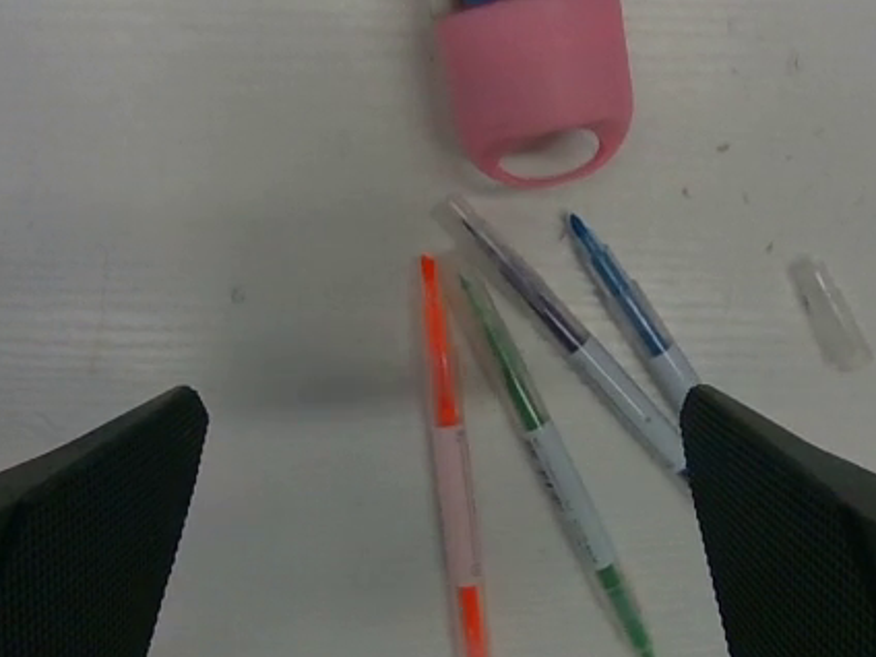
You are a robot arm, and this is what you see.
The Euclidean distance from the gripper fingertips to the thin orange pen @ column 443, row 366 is 7 centimeters.
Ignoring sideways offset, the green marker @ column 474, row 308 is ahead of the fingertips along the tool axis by 7 centimeters.
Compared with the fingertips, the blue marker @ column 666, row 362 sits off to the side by 6 centimeters right.
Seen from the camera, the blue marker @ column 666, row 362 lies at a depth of 23 centimeters.
